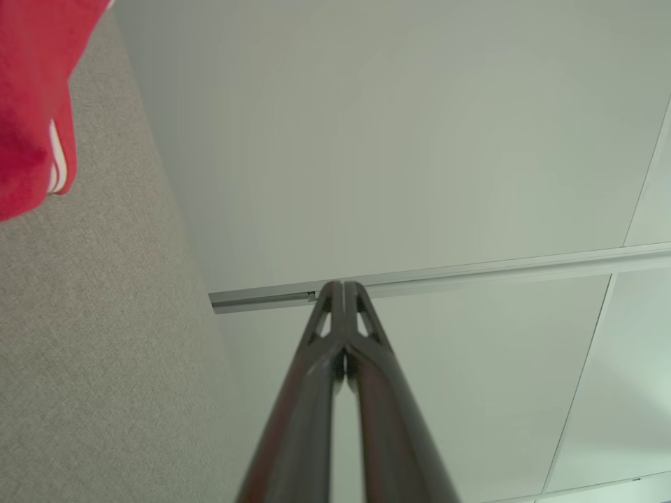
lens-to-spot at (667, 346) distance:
979 mm
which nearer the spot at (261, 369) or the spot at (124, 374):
the spot at (124, 374)
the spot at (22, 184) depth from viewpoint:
105 mm
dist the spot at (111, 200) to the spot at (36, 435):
167 mm
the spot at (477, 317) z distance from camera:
882 mm
